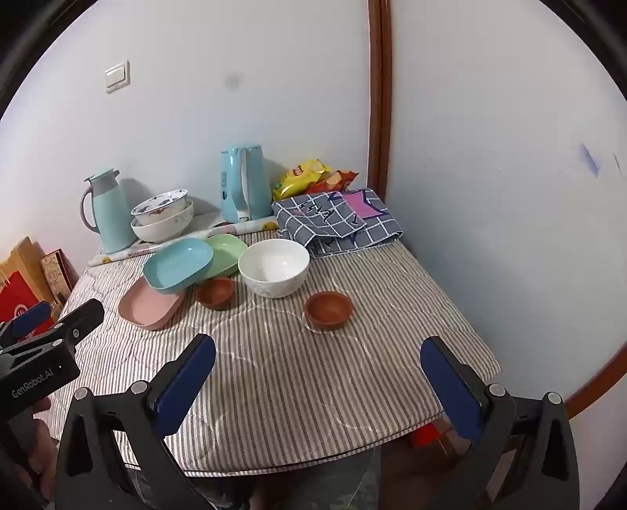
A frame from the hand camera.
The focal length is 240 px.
If you stretched a string from the surface at (220,421) straight to the surface at (346,368), how long would it be?
It's about 7 in.
What is the distance between the camera and the surface at (428,257)?
The depth is 25 in.
I'd like to know which is nearer the camera: the surface at (164,308) or the surface at (310,203).
It looks like the surface at (164,308) is nearer.
